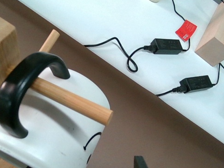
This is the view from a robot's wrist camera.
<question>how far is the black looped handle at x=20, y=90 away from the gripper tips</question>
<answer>around 9.8 centimetres</answer>
